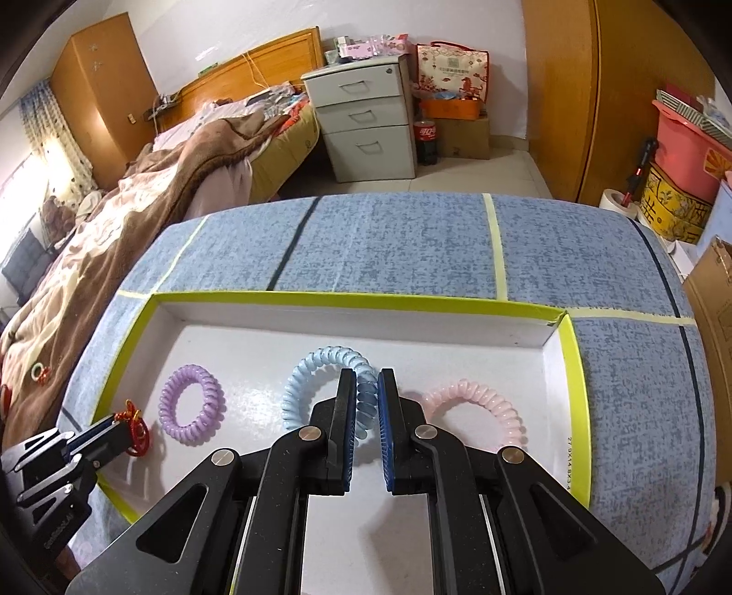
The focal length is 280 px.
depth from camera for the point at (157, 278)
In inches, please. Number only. 9.9
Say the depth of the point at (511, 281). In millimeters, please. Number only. 158
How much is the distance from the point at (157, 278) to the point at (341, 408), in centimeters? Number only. 28.3
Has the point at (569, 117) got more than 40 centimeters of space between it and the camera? yep
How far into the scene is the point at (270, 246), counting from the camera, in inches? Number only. 8.9
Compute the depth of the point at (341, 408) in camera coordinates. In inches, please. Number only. 3.5
